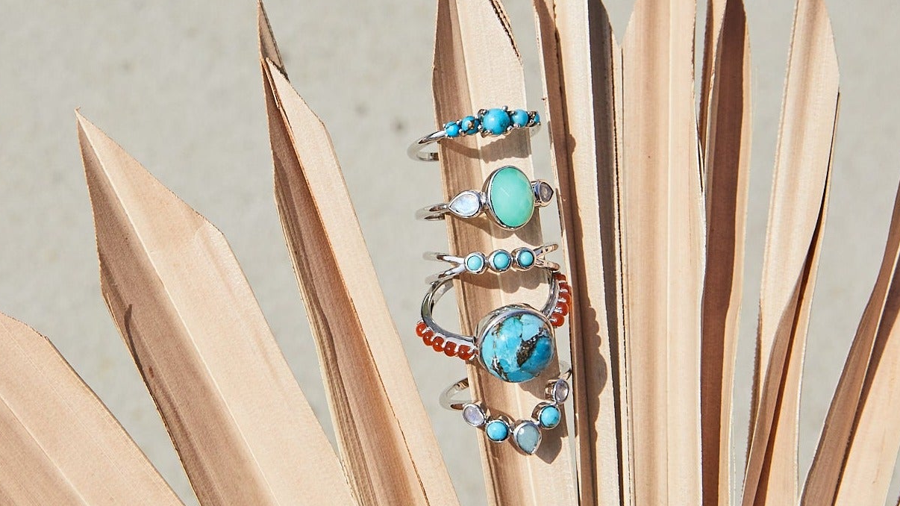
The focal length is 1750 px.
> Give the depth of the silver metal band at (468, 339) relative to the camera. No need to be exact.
Roughly 25 centimetres.
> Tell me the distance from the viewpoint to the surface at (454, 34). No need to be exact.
Roughly 25 centimetres.
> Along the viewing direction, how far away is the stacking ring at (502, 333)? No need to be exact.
Roughly 25 centimetres.
